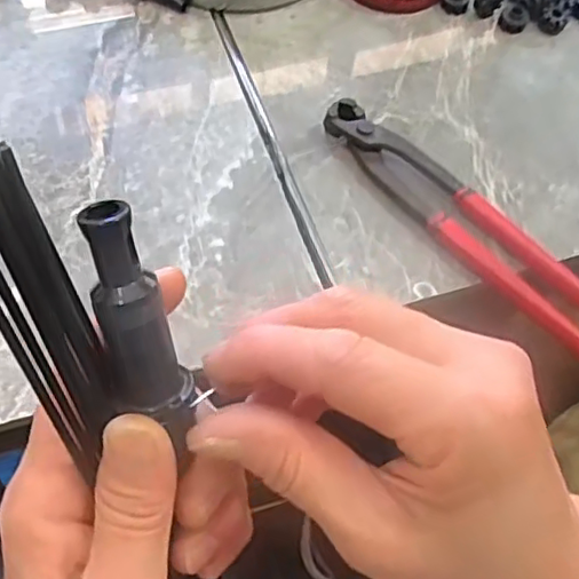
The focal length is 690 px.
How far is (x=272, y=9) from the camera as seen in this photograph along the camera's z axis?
47.7cm

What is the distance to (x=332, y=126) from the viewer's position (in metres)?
0.41

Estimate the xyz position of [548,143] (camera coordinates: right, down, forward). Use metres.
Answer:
(0.159, -0.090, 0.433)

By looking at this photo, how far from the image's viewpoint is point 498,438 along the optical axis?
0.571 ft

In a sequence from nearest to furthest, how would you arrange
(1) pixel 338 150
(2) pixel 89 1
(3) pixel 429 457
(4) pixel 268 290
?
(3) pixel 429 457, (4) pixel 268 290, (1) pixel 338 150, (2) pixel 89 1

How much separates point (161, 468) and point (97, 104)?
0.30 meters

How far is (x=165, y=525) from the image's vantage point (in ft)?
0.64

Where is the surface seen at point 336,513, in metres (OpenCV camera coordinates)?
(0.013, 0.061, 0.191)

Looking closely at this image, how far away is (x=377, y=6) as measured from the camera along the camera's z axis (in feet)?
1.58

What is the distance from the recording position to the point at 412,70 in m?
0.46

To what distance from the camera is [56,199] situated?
1.267ft

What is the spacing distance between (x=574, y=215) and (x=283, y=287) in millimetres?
179

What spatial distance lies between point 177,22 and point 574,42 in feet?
0.88

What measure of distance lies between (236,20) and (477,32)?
0.17 meters

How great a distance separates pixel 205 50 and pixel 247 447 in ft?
1.10

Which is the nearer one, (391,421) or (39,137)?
(391,421)

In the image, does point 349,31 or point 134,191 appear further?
point 349,31

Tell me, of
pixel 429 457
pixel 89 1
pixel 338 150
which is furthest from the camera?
pixel 89 1

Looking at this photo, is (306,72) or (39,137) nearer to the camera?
(39,137)

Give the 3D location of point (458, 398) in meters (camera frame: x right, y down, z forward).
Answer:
(0.042, 0.027, 0.174)

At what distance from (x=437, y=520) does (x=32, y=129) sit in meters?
0.34

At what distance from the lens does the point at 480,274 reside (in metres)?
0.39

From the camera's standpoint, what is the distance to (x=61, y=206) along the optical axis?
384 mm
